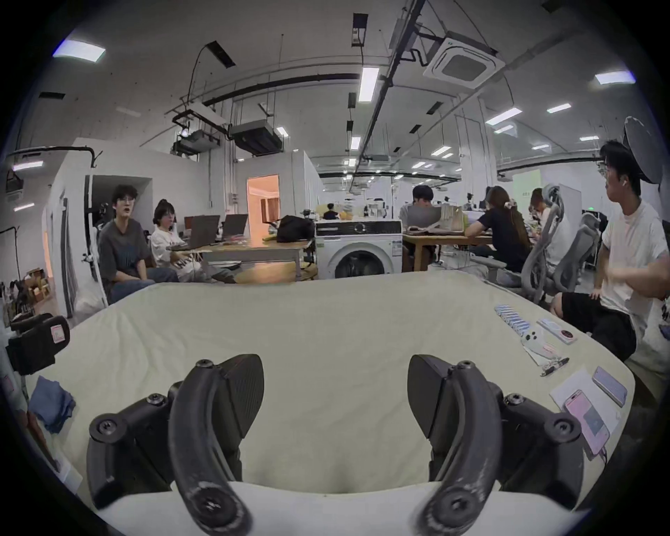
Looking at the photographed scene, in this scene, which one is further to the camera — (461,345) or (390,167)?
(390,167)

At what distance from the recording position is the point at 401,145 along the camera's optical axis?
263.44 inches

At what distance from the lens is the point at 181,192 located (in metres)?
3.995

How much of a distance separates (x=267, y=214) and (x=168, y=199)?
10.692 feet

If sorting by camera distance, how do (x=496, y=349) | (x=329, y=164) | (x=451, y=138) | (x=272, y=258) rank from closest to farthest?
(x=496, y=349)
(x=272, y=258)
(x=451, y=138)
(x=329, y=164)

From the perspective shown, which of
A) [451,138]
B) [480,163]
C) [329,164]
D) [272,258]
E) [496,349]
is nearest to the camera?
[496,349]

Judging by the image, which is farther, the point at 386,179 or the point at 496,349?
the point at 386,179

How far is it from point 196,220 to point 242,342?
971 mm

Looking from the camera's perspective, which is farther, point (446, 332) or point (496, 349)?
point (446, 332)

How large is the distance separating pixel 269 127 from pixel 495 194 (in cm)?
535.2

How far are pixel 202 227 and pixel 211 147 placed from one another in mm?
5455

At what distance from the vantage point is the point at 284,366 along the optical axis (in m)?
0.382

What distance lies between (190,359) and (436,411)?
529mm

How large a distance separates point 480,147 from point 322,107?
5.330 metres

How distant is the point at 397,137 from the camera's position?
649.2 centimetres

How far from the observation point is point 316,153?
664.9cm

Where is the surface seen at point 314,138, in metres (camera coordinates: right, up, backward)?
(-0.730, 4.764, -6.234)

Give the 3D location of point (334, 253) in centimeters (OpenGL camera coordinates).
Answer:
(-0.1, 10.0, -130.2)

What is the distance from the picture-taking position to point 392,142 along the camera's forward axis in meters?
6.635

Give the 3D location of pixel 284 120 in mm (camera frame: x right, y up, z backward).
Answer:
(-1771, 5151, -5550)

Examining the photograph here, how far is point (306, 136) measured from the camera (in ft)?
20.222

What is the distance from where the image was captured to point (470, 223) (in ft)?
4.084

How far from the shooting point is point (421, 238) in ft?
4.016
